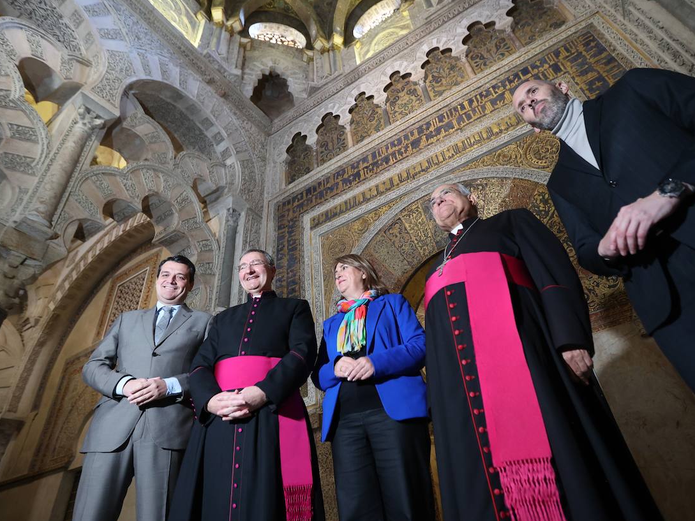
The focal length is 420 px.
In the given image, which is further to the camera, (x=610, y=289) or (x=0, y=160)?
(x=0, y=160)

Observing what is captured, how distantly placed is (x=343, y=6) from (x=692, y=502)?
7.93 metres

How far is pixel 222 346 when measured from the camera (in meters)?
1.98

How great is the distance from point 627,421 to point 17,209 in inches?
180

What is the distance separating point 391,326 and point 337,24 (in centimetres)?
681

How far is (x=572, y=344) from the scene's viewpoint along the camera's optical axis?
4.04 feet

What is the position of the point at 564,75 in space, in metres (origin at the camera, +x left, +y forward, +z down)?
(-1.95, 3.65, -1.66)

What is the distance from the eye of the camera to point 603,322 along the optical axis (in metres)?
2.71

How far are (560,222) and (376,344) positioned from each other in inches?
80.8

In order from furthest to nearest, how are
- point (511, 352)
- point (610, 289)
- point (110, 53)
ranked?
point (110, 53)
point (610, 289)
point (511, 352)

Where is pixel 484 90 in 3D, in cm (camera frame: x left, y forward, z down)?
(-143, 427, -176)

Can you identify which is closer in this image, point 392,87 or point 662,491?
point 662,491

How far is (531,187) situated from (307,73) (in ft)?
16.0

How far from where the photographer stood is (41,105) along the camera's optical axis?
6.14 meters

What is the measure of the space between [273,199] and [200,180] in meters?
0.95

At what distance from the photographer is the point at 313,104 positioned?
20.3ft

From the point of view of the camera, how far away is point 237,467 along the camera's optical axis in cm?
160

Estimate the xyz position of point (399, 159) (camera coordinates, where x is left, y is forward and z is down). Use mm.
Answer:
(-565, 4512, -1104)

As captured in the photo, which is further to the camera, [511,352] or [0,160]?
[0,160]

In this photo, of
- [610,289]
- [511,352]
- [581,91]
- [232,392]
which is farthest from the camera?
[581,91]

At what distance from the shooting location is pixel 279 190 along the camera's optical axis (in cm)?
565

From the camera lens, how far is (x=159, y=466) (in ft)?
5.92

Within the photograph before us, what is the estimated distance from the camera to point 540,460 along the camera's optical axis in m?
1.13
